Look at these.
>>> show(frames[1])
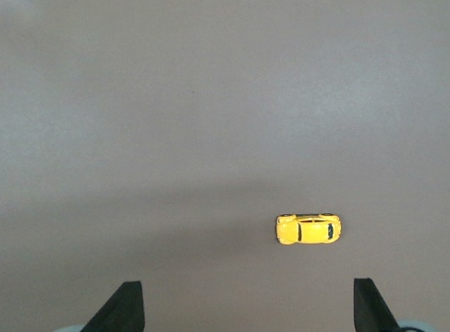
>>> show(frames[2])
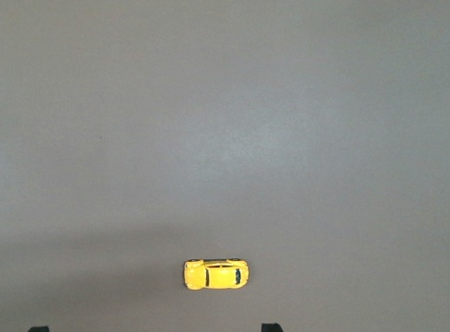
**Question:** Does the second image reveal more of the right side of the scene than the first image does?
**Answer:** Yes

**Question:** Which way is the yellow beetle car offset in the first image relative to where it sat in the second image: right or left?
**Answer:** Right

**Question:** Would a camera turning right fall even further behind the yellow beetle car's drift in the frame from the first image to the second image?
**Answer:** Yes

